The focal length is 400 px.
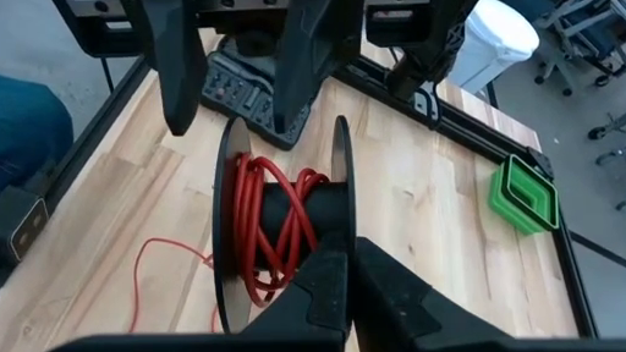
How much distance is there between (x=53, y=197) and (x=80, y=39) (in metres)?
0.23

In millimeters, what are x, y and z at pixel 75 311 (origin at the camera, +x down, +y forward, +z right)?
(113, 325, -198)

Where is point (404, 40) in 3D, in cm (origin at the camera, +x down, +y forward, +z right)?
(-7.0, 20.6, 4.7)

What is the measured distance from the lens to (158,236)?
390 mm

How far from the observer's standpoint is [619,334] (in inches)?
77.27

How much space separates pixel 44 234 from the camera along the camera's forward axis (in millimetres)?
345

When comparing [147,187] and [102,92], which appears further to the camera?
[102,92]

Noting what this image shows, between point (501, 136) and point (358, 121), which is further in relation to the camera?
point (501, 136)

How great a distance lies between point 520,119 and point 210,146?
2.77 metres

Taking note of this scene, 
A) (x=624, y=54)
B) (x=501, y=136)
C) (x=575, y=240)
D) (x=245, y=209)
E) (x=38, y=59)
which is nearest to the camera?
(x=245, y=209)

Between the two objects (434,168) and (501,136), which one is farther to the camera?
(501,136)

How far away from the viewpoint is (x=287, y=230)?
0.383 ft

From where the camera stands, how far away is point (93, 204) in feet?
1.24

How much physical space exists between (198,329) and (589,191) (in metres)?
2.99

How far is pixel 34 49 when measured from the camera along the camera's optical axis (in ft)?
4.39

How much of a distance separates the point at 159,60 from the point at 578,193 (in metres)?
3.00

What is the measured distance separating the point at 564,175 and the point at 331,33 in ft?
9.58

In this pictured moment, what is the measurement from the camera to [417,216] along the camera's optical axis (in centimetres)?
57.9

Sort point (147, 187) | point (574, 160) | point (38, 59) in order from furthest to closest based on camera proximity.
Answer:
point (574, 160) → point (38, 59) → point (147, 187)

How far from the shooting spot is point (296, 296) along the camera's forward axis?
0.226ft

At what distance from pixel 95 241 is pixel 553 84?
3.83m

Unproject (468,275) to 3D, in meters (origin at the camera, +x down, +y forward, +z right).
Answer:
(0.143, 0.563, 0.223)

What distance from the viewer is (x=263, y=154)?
1.672 ft
